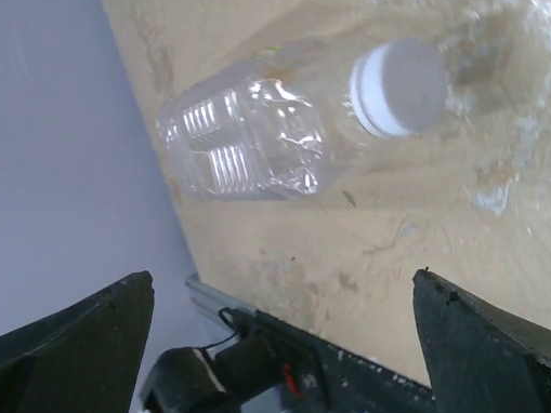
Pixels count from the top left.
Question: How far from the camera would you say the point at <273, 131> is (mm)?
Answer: 239

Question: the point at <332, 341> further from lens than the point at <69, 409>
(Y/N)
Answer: Y.

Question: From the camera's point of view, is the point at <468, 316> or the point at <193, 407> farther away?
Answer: point at <193, 407>

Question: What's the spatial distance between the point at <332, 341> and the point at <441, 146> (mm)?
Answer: 239

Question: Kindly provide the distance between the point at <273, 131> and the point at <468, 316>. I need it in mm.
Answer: 155

